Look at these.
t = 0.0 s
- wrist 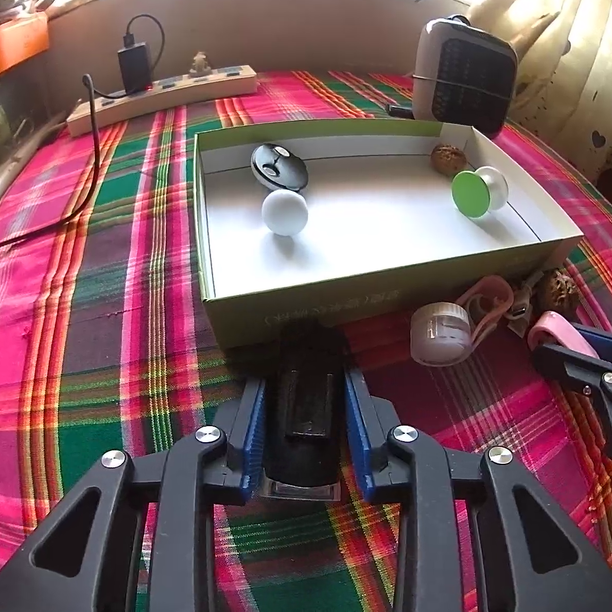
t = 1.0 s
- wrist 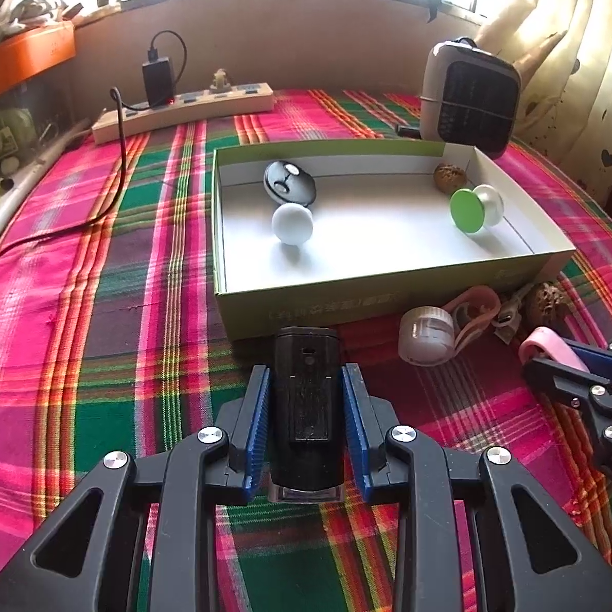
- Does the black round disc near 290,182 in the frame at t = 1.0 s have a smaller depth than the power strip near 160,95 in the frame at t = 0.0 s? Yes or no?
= yes
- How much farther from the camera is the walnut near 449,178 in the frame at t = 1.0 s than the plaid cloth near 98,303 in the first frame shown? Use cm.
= 8.9
